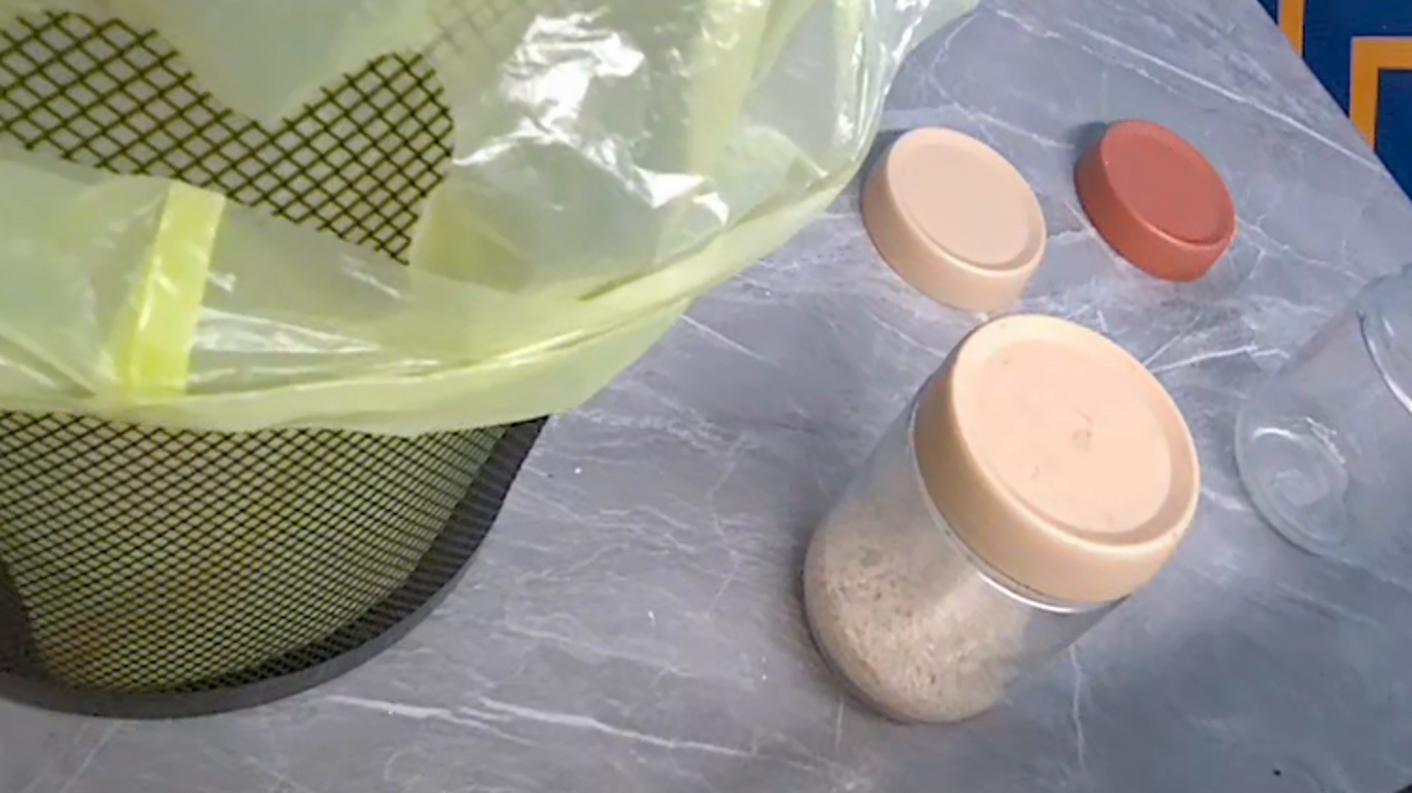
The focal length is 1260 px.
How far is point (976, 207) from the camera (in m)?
0.54
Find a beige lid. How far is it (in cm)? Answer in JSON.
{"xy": [1057, 457], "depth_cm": 34.6}
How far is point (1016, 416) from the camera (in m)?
0.35
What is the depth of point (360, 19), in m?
0.14
